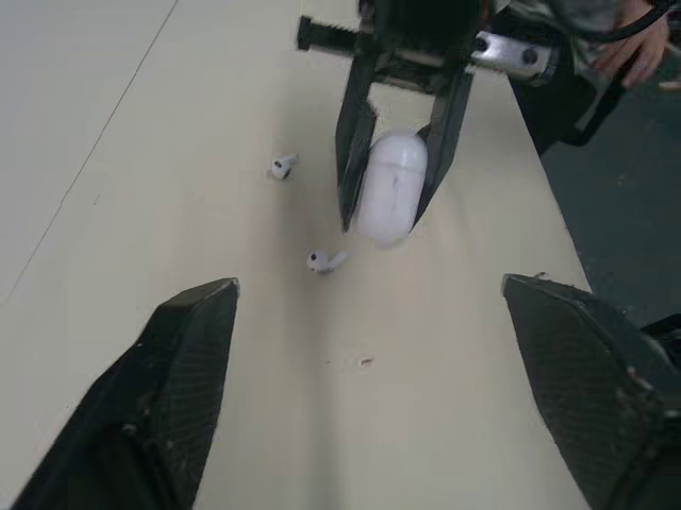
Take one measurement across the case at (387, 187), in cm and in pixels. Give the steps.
Real size ≈ 2.1 cm
Edges: (363, 181), (420, 195)
Size in the image = √((420 − 363)² + (195 − 181)²) = 59 px
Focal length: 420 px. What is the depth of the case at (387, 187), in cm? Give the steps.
Depth = focal length × real size ÷ size in the image = 420 × 2.1 ÷ 59 = 14.9 cm
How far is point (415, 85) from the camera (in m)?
0.176
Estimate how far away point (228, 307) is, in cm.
9.3
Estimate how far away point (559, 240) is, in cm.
30.0
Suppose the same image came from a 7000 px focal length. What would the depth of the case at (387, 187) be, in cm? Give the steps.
Depth = focal length × real size ÷ size in the image = 7000 × 2.1 ÷ 59 = 249.2 cm
